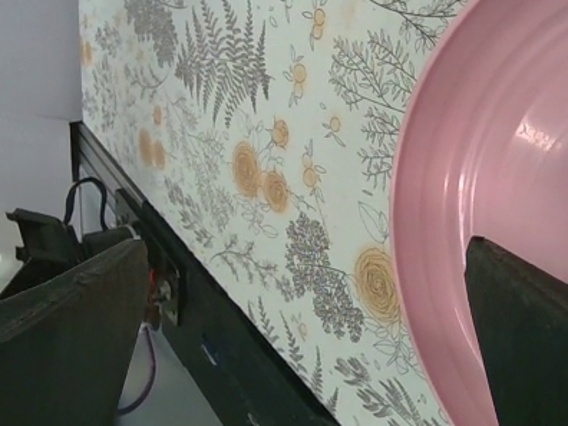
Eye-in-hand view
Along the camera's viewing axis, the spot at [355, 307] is 315 mm out.
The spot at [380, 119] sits 271 mm from the camera.
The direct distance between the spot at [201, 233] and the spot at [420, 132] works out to 310 mm.
